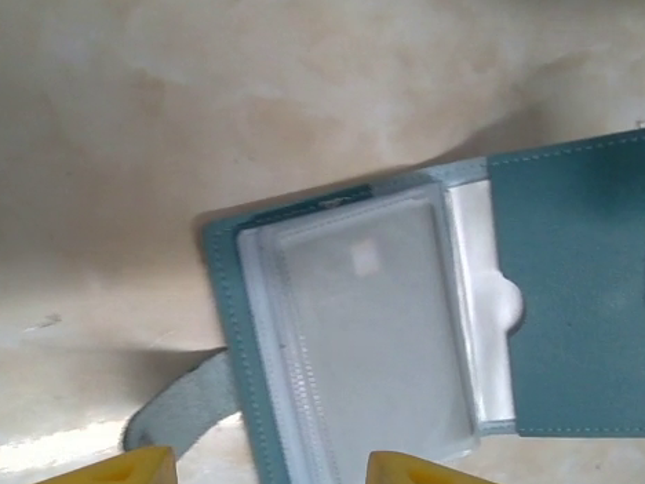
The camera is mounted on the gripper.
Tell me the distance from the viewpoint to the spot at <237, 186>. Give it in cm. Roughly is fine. I'd estimate 17 cm.
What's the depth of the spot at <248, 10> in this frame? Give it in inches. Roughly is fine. 6 in.
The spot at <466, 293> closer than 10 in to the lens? Yep
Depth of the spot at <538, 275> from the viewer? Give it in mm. It's 186 mm away.
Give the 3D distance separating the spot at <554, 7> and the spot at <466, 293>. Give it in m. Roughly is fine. approx 0.11 m
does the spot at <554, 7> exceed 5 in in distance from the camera Yep
